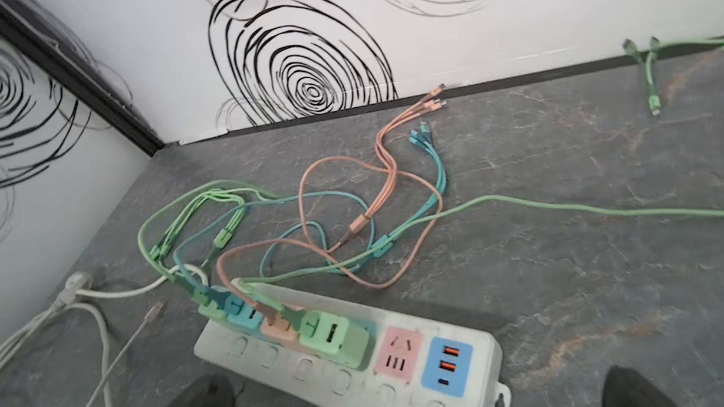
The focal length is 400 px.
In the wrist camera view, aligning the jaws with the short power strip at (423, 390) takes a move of 8 millimetres to the right and 180 millimetres down.
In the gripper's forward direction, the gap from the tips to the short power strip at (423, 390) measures 125 millimetres.
